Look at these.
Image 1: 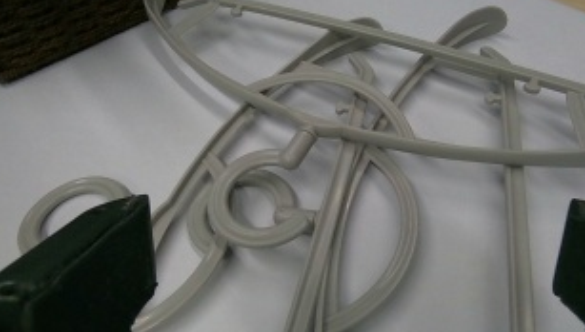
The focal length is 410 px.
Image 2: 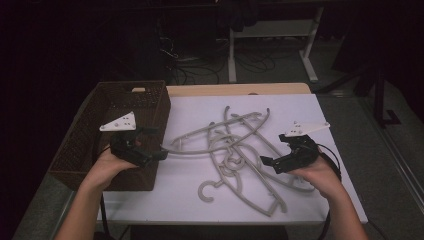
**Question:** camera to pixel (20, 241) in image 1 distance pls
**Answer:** 24.8 cm

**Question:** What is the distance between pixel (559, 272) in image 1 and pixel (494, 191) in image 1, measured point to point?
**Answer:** 17.1 cm

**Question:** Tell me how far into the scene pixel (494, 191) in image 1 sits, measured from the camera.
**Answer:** 24.3 cm

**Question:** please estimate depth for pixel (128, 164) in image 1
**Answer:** 28.2 cm

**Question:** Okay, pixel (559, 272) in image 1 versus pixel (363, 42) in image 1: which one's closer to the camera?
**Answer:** Pixel (559, 272) in image 1

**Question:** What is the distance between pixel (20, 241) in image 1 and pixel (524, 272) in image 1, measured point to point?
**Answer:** 28.1 cm

